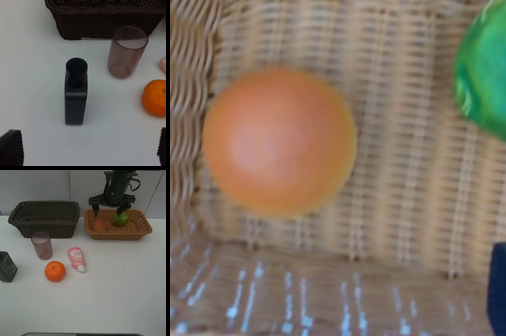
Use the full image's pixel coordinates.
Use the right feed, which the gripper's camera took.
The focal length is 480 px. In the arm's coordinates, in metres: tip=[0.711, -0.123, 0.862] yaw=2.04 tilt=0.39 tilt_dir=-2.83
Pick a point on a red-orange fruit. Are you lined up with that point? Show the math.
Red-orange fruit: pixel (279, 141)
Going straight down, the gripper lands at: (289, 224)
Error right in the picture ≈ -0.004 m
Error up in the picture ≈ 0.034 m
Picture right, in the arm's axes = (cos(yaw), sin(yaw)) = (cos(2.04), sin(2.04)) = (-0.452, 0.892)
Picture up, in the arm's axes = (-sin(yaw), cos(yaw)) = (-0.892, -0.452)
Move = error right × picture right + error up × picture up = -0.004 × (-0.452, 0.892) + 0.034 × (-0.892, -0.452) = (-0.029, -0.019) m
Goal = tip + move = (0.711, -0.123) + (-0.029, -0.019) = (0.682, -0.142) m
Distance to move = √((-0.029)² + (-0.019)²) = 0.035 m
Lined up (within 0.02 m)? 0.035 ≥ 0.02, so no
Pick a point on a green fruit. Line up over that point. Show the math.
Green fruit: pixel (504, 67)
Going straight down, the gripper lands at: (289, 224)
Error right in the picture ≈ 0.083 m
Error up in the picture ≈ 0.061 m
Picture right, in the arm's axes = (cos(yaw), sin(yaw)) = (cos(2.04), sin(2.04)) = (-0.452, 0.892)
Picture up, in the arm's axes = (-sin(yaw), cos(yaw)) = (-0.892, -0.452)
Move = error right × picture right + error up × picture up = 0.083 × (-0.452, 0.892) + 0.061 × (-0.892, -0.452) = (-0.092, 0.046) m
Goal = tip + move = (0.711, -0.123) + (-0.092, 0.046) = (0.619, -0.077) m
Distance to move = √((-0.092)² + 0.046²) = 0.103 m
Lined up before moving (within 0.02 m)? 0.103 ≥ 0.02, so no
